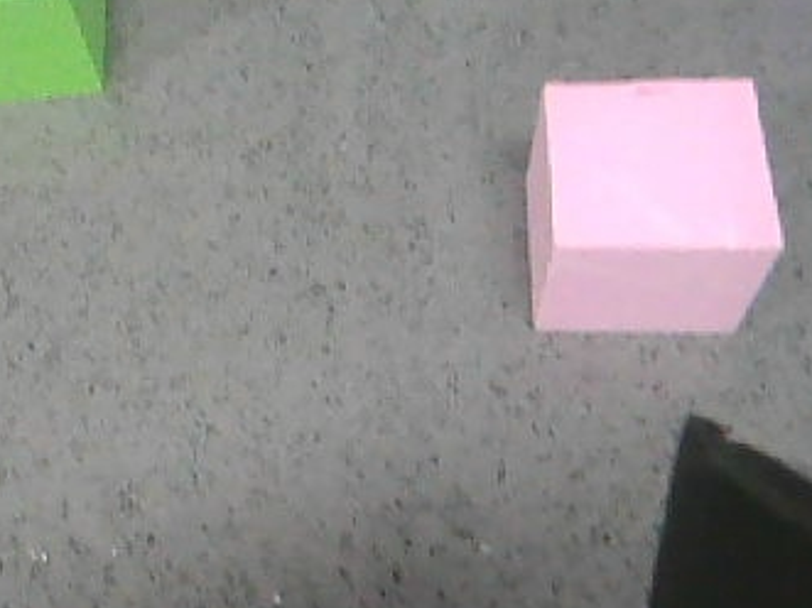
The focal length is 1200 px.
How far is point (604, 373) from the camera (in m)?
0.386
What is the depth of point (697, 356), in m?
0.385
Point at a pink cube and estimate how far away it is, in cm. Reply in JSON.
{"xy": [653, 226], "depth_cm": 34.3}
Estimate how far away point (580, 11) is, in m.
0.458
